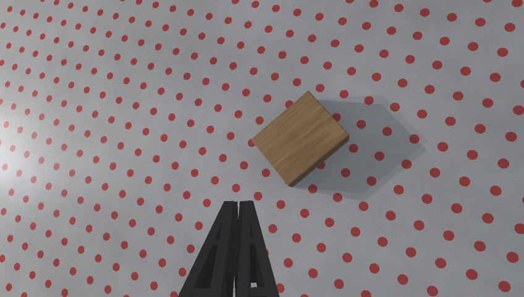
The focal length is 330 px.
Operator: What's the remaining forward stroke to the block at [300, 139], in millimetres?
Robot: approximately 71mm
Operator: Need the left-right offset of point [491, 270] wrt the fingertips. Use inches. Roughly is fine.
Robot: 5in to the right
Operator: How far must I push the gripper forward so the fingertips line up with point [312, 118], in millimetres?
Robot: approximately 76mm
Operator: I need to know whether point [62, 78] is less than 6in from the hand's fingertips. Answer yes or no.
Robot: no
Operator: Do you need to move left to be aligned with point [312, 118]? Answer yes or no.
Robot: no
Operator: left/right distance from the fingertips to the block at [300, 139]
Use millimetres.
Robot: 34mm to the right
